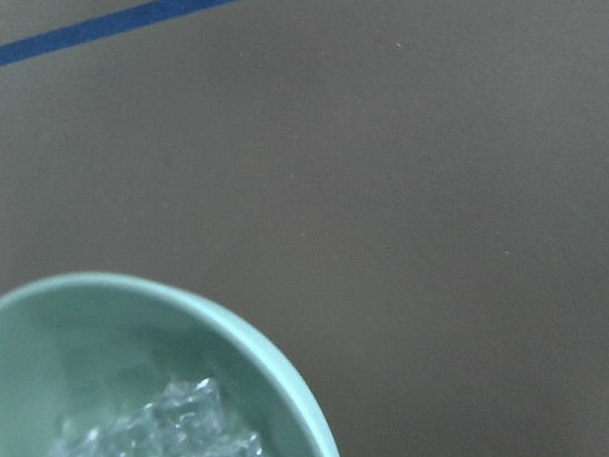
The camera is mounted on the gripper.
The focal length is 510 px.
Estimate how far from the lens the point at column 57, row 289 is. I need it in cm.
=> 18.7 centimetres
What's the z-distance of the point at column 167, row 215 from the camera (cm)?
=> 21.7 centimetres
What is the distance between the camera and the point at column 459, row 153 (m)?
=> 0.188 metres
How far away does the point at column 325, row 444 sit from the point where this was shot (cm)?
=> 18.7 centimetres
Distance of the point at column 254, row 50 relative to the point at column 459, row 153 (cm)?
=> 9.2 centimetres
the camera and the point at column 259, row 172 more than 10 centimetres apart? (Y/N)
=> Y
